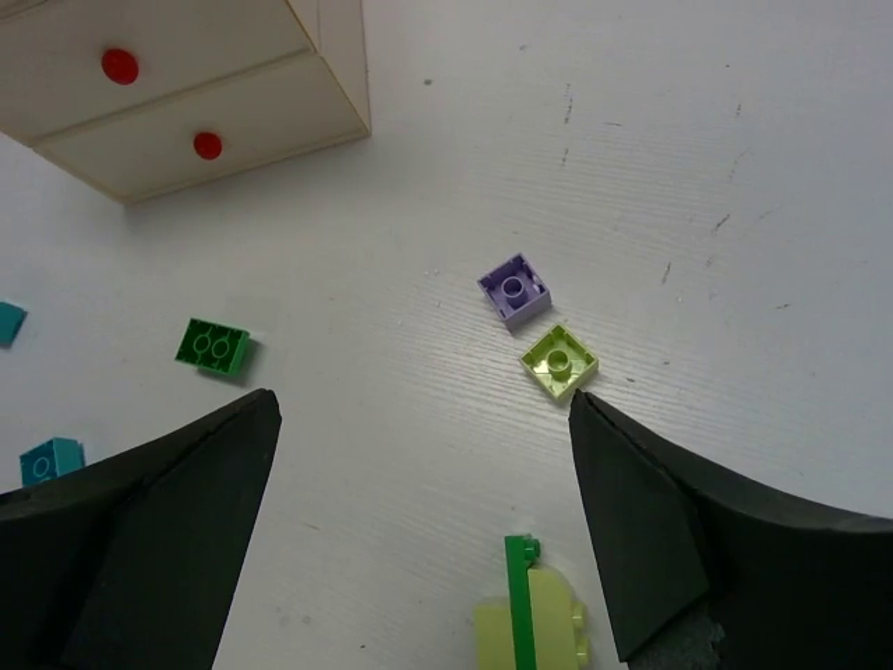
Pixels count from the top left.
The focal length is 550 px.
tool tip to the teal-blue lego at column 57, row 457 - 35.6 centimetres
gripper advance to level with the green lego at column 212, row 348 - 14.7 centimetres
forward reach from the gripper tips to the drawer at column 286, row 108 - 28.2 centimetres
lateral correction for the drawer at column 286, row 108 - 10.7 centimetres to the left
